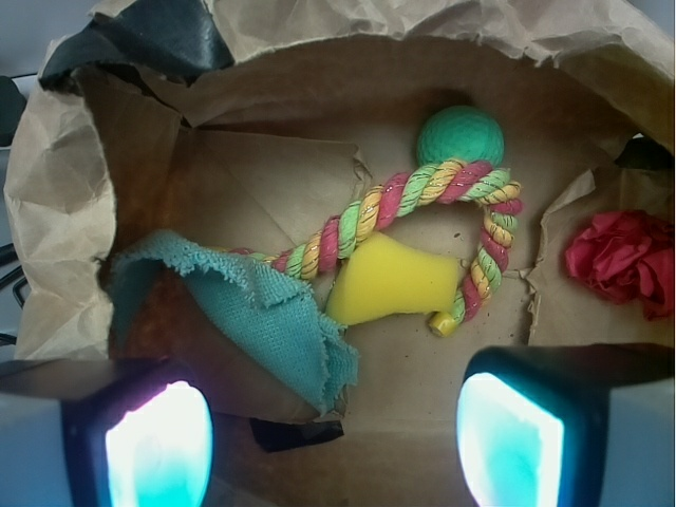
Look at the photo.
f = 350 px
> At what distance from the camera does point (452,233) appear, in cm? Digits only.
19.0
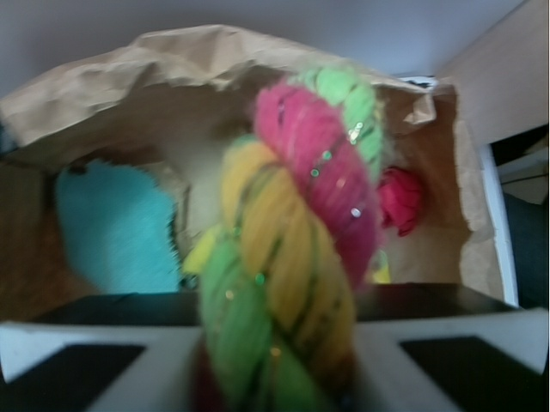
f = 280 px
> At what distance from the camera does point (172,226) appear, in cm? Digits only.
21.3
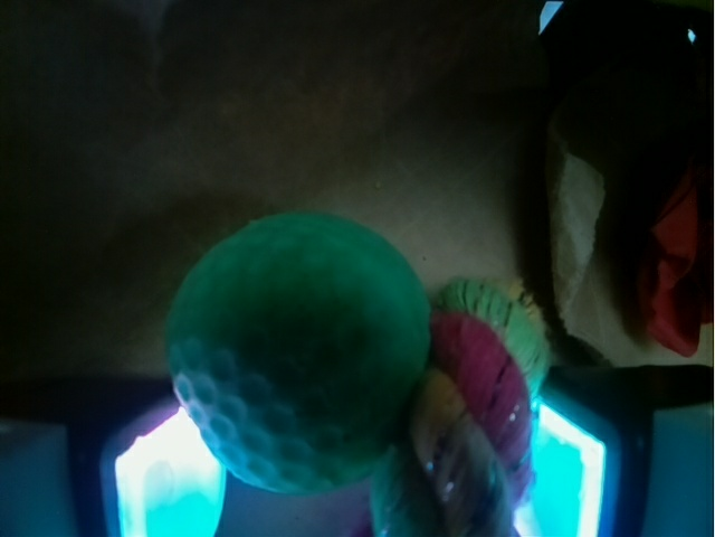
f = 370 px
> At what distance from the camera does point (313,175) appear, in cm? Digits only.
6.8
